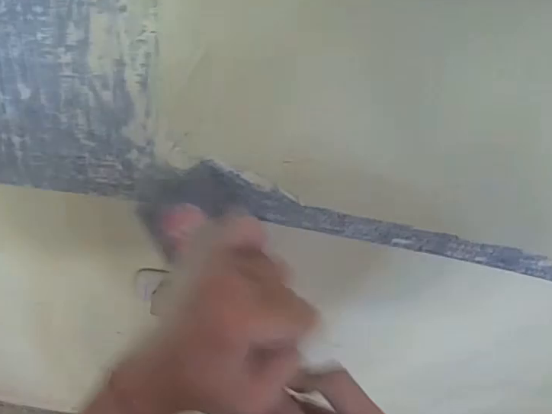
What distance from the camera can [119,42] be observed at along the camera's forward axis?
0.186 metres

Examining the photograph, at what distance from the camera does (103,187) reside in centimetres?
26.6

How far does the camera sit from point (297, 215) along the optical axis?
29.1 cm

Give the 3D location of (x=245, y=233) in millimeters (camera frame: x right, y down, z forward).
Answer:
(-16, 14, 250)

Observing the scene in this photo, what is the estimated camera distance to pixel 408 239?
1.002ft

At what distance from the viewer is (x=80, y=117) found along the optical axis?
219mm

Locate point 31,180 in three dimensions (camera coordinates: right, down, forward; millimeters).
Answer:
(-146, -20, 256)

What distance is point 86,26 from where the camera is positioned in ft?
0.584

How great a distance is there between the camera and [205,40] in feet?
0.625

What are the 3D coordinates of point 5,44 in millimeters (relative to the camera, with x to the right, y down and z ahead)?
(-116, -78, 178)

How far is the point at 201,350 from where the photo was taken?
22.6 cm

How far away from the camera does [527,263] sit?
0.327 m
